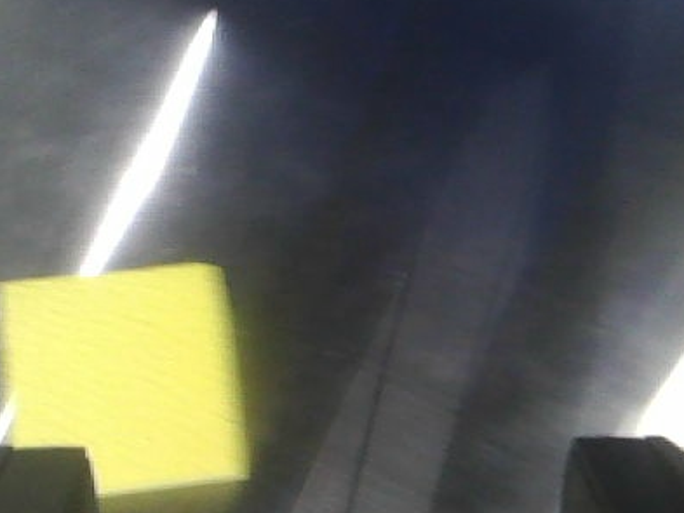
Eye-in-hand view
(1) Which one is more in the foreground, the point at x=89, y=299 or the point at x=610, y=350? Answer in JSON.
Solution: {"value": "point at x=89, y=299"}
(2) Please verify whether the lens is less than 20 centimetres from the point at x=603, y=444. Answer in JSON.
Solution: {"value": true}
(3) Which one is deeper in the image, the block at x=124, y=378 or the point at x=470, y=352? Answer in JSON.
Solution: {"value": "point at x=470, y=352"}
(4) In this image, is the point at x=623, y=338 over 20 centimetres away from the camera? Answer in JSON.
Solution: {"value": true}
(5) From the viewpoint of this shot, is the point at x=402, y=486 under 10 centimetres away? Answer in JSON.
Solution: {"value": false}
